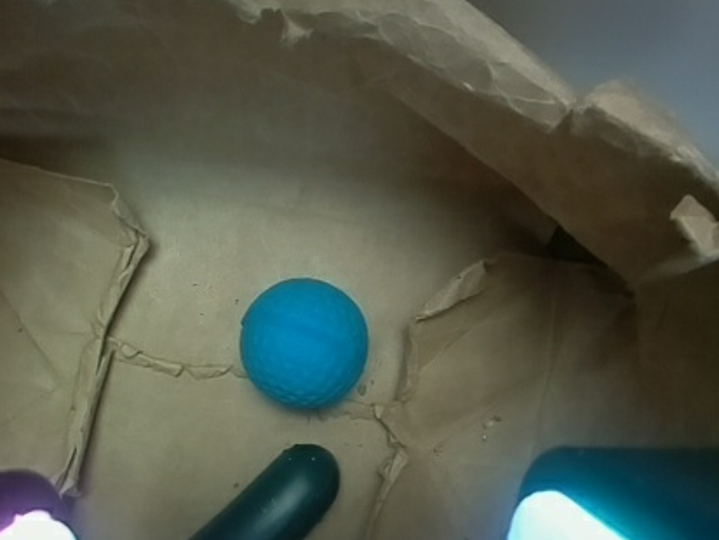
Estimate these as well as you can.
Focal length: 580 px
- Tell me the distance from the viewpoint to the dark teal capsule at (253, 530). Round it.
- Seen from the camera, the dark teal capsule at (253, 530) lies at a depth of 18 cm.
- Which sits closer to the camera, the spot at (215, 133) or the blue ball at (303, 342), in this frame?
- Between the spot at (215, 133) and the blue ball at (303, 342), the one that comes first in depth is the blue ball at (303, 342).
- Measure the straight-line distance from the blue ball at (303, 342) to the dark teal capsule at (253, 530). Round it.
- The distance from the blue ball at (303, 342) to the dark teal capsule at (253, 530) is 7 cm.
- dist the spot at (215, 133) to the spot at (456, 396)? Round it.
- The estimated distance from the spot at (456, 396) to the spot at (215, 133) is 12 cm.
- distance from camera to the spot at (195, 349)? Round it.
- The spot at (195, 349) has a depth from the camera of 20 cm.
